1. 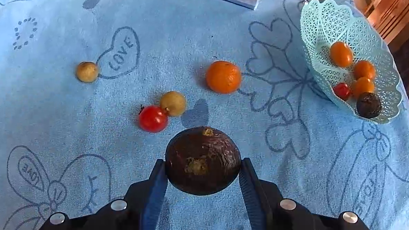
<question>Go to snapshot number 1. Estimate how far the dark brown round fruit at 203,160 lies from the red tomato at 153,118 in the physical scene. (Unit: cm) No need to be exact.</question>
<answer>11 centimetres</answer>
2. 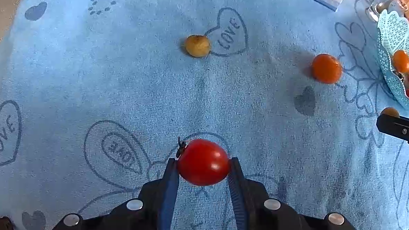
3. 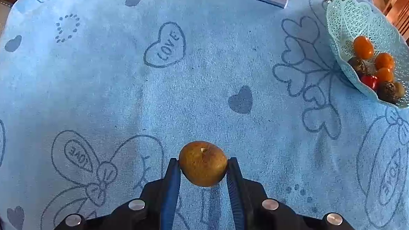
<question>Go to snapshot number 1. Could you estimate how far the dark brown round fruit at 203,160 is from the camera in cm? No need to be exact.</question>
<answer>11 centimetres</answer>
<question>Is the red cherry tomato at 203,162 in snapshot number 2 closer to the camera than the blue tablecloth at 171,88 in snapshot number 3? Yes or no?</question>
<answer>yes</answer>
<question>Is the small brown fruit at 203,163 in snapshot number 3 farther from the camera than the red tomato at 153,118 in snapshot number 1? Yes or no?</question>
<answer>no</answer>
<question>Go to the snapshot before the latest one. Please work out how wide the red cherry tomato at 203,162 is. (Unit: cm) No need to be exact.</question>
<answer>3 centimetres</answer>
